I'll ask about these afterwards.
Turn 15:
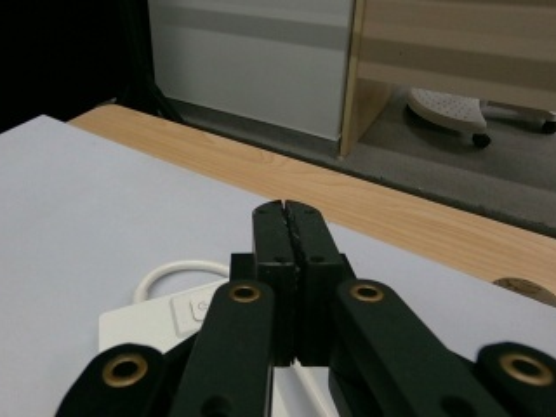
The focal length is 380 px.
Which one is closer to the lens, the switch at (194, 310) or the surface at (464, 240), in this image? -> switch at (194, 310)
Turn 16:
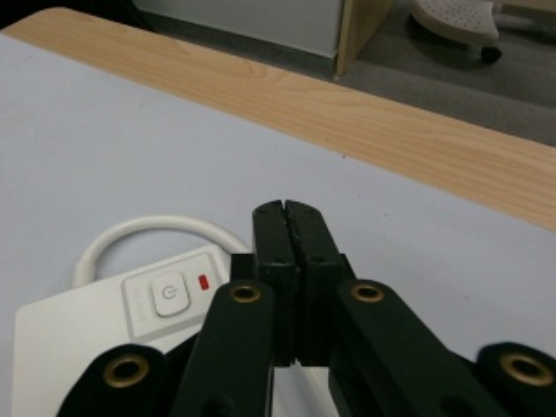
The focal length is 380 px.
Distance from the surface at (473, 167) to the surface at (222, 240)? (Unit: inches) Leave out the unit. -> 6.9
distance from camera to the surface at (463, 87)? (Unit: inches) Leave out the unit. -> 53.7
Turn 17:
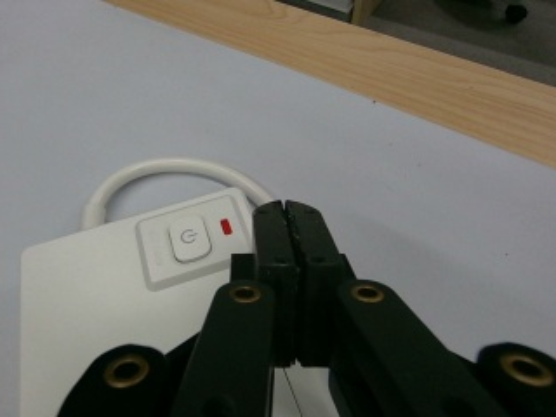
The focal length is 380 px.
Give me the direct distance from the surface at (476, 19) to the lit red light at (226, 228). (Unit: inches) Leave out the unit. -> 63.2
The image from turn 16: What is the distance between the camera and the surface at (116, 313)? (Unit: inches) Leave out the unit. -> 5.5
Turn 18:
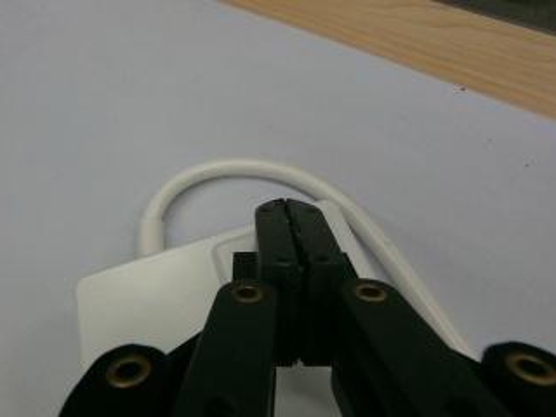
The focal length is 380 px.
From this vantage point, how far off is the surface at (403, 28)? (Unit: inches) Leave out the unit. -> 9.4
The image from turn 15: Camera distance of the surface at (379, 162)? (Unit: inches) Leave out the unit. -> 59.7
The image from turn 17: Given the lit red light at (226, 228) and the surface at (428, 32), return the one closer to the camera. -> lit red light at (226, 228)
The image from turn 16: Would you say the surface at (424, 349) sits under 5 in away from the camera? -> yep
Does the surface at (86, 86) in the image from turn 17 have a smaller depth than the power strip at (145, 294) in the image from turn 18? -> nope
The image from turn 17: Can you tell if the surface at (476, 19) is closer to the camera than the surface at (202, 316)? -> nope
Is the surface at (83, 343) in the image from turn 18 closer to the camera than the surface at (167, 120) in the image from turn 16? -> yep
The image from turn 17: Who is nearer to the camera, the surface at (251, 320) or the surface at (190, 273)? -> surface at (251, 320)
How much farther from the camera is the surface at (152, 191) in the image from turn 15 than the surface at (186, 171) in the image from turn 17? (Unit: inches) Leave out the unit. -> 6.5
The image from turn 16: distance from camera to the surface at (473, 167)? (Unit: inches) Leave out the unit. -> 10.1
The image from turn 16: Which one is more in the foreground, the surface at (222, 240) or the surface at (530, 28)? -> surface at (222, 240)
